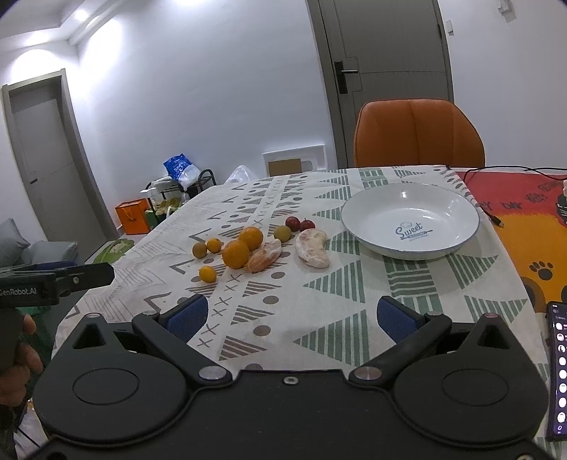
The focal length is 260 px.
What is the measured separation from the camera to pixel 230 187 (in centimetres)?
72.1

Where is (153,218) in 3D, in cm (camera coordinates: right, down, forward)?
(-127.4, -14.1, 222.7)

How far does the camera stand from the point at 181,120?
1902 mm

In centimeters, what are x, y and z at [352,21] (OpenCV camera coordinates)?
(40.6, -140.2, 128.7)

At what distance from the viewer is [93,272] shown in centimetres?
16.4

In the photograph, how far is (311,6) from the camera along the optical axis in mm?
1278

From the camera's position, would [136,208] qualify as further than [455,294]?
Yes

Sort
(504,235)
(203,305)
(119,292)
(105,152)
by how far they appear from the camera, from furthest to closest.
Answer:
(105,152)
(119,292)
(504,235)
(203,305)

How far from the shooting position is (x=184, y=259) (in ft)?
1.42

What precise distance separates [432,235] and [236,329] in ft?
0.96

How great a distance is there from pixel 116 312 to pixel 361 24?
1.92 meters

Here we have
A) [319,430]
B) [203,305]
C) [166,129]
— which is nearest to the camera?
[319,430]

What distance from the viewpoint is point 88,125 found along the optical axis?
2016 mm

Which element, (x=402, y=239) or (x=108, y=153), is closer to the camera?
(x=402, y=239)

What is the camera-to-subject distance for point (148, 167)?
2.19 meters

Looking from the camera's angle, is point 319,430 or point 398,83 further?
point 398,83

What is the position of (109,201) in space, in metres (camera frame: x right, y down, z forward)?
(-2.011, -0.363, 2.412)

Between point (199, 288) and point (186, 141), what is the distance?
6.535 ft

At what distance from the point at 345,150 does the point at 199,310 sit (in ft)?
6.01

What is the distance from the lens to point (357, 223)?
15.27 inches

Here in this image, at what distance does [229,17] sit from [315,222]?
1887 mm

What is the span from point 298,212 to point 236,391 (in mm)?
438

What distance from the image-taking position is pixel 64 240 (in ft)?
6.17
